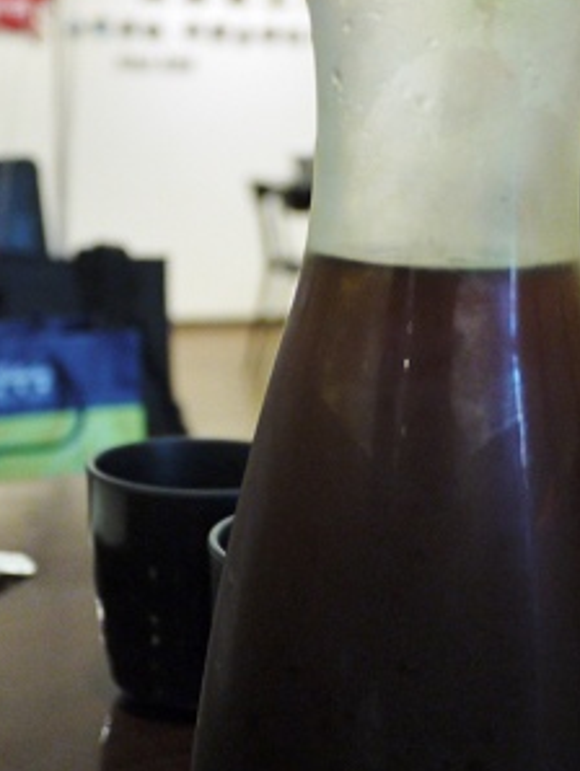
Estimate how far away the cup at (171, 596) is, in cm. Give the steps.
Endpoints: (192, 438), (136, 710)
Actual span ≈ 9.5 cm
Span in the image = √((192 - 136)² + (710 - 438)²) = 278 px
Focal length ≈ 1340 px
Distance from the camera = focal length · actual span / span in the image = 1340 · 9.5 / 278 = 45.8 cm
